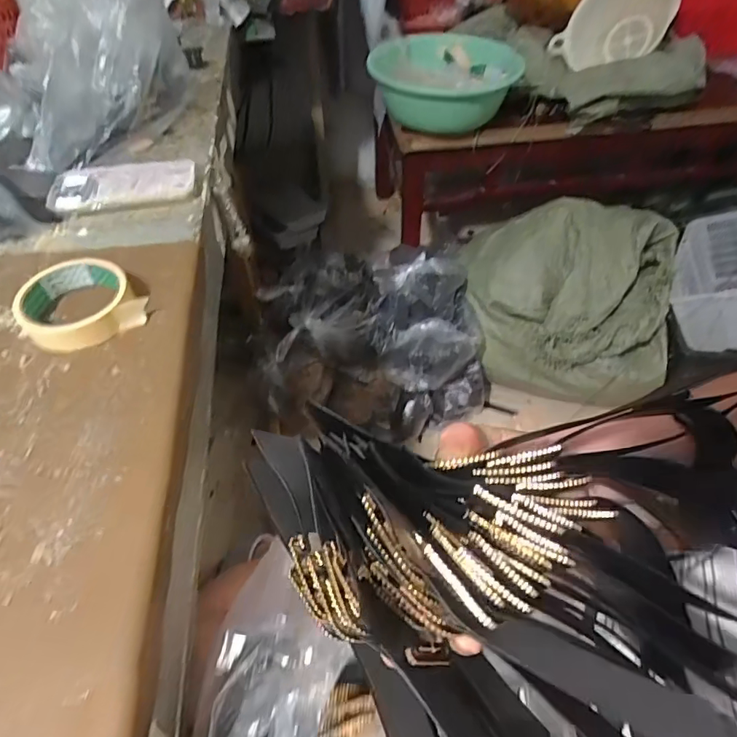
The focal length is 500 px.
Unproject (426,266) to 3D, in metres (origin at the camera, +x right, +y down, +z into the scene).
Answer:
(0.129, -0.227, 1.119)

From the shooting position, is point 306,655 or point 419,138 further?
point 419,138

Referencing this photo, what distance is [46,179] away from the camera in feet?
1.858

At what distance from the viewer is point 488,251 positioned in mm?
1164

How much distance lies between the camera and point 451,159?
45.63 inches

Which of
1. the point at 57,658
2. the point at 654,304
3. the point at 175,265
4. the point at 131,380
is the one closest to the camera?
the point at 57,658

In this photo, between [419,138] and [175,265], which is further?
[419,138]

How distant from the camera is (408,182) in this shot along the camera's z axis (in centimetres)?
123.4

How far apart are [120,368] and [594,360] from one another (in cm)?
97.3

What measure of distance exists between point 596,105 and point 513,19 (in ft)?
1.399

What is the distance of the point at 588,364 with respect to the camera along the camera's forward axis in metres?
1.102

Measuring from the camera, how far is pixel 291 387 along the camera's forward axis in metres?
1.140

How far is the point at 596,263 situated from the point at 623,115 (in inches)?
12.44

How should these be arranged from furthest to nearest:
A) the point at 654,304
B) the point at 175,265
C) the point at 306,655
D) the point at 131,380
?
the point at 654,304 → the point at 175,265 → the point at 131,380 → the point at 306,655

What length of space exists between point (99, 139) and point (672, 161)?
1.244 metres

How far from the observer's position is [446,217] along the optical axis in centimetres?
153.4

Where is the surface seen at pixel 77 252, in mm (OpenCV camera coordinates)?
(-295, -118, 510)

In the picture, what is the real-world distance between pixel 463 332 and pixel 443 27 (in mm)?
738

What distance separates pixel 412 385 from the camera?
3.723 ft

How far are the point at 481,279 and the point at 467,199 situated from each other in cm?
23.3

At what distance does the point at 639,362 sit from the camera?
1.114m

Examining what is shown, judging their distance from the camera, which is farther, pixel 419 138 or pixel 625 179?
pixel 625 179

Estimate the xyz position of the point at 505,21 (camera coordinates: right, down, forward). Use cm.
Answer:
(34.3, -86.8, 125.9)
